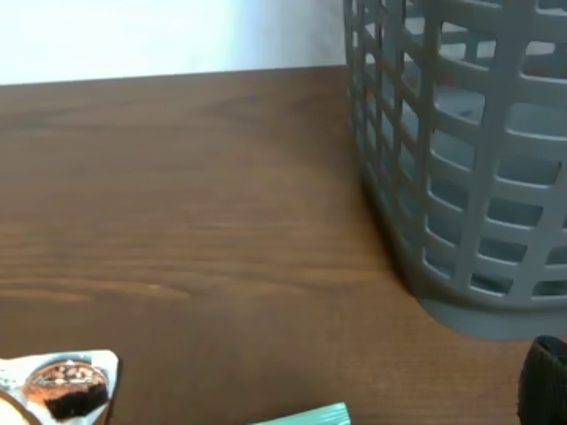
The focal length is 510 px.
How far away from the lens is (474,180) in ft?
0.72

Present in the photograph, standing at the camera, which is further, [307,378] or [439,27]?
[307,378]

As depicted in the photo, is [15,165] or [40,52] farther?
[40,52]

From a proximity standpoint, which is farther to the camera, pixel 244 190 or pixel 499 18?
pixel 244 190

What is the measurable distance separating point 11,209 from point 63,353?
0.16 metres

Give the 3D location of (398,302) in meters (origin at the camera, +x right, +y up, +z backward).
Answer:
(0.067, -0.053, -0.316)

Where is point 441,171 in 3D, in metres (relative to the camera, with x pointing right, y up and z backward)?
(0.067, 0.018, -0.230)

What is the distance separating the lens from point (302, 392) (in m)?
0.27

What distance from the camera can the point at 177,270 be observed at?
33.4 centimetres

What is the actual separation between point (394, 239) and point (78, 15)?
1.416ft

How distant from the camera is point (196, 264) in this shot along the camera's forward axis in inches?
13.32

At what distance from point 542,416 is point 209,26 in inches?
21.84

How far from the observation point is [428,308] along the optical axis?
30.8 centimetres

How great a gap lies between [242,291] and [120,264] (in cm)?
8.6

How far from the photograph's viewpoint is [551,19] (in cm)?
16.6

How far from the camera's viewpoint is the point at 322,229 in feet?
1.21

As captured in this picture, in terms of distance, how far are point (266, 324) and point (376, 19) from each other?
178 mm

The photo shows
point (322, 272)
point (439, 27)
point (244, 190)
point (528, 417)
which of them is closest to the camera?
point (528, 417)

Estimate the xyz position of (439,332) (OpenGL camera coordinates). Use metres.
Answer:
(0.086, -0.067, -0.300)

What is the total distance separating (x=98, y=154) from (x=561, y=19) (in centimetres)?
37.9

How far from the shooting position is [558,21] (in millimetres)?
166

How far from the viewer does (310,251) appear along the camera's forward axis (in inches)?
13.79

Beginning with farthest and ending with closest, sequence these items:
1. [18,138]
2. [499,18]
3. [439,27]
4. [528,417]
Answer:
[18,138] > [439,27] > [499,18] > [528,417]
